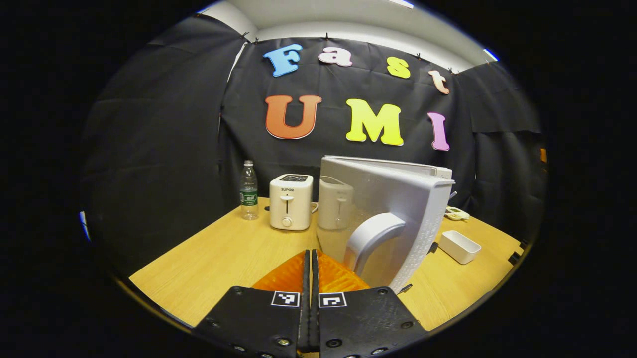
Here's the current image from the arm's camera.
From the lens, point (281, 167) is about 78.6 cm away.
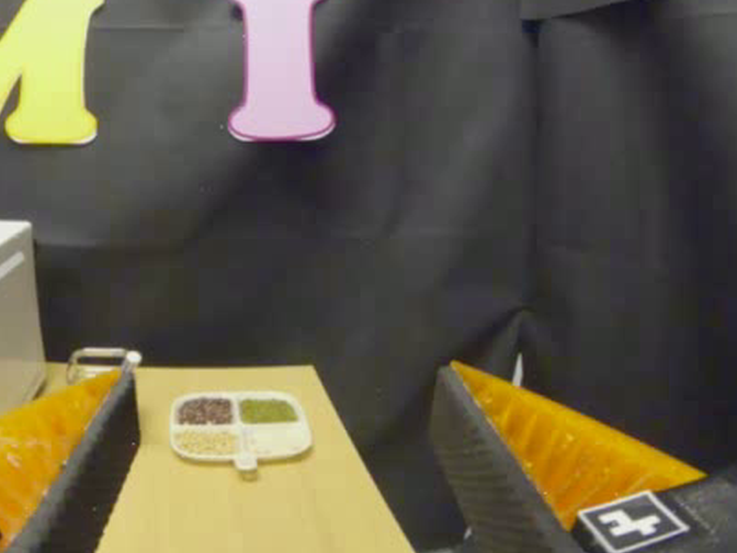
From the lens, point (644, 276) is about 73.4 cm away.
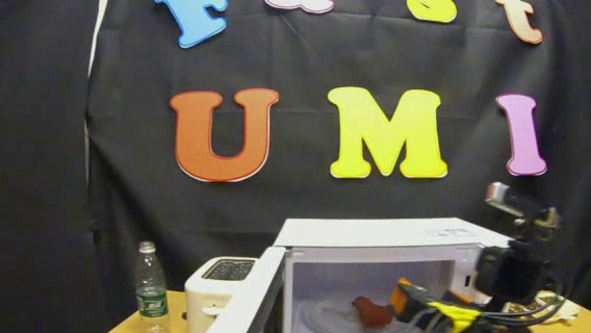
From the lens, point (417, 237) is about 49.9 cm away.
